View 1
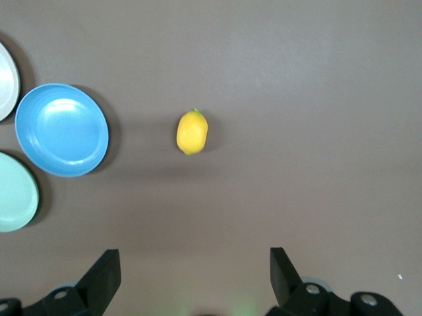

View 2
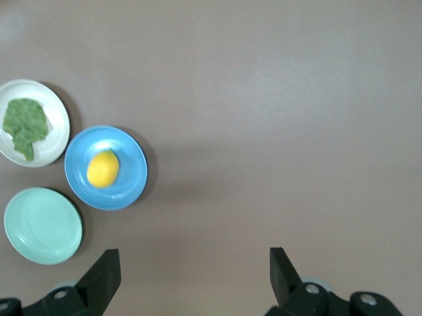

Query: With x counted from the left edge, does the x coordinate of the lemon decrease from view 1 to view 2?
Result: yes
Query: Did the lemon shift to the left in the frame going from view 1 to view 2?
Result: yes
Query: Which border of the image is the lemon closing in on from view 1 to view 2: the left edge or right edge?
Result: left edge
